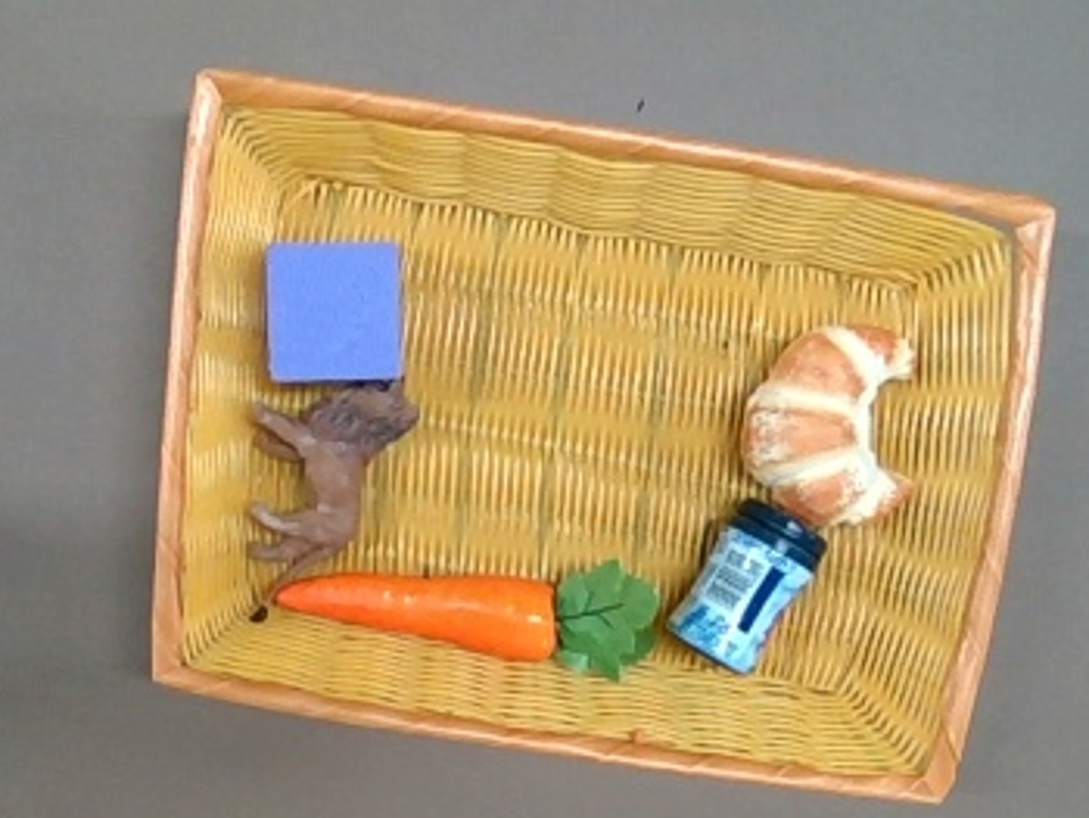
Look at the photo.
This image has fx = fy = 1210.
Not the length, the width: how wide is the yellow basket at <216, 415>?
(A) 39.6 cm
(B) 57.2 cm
A
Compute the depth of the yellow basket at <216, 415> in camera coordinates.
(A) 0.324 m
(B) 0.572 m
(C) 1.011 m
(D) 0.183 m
B
